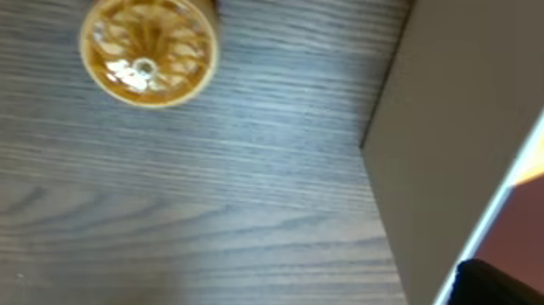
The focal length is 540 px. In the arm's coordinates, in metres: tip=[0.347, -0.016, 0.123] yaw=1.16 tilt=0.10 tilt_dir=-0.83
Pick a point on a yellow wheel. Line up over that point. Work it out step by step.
Yellow wheel: pixel (150, 27)
Spot straight below the gripper: (213, 21)
Gap right in the image ≈ -0.022 m
Gap up in the image ≈ -0.003 m
Image right, in the arm's axes = (cos(yaw), sin(yaw)) = (cos(1.16), sin(1.16)) = (0.399, 0.917)
Image up, in the arm's axes = (-sin(yaw), cos(yaw)) = (-0.917, 0.399)
Move = gap right × image right + gap up × image up = -0.022 × (0.399, 0.917) + (-0.003) × (-0.917, 0.399) = (-0.006, -0.021) m
Goal = tip + move = (0.347, -0.016) + (-0.006, -0.021) = (0.341, -0.037) m
Distance to move = √((-0.006)² + (-0.021)²) = 0.022 m
Lined up before the move (within 0.02 m)? 0.022 ≥ 0.02, so no
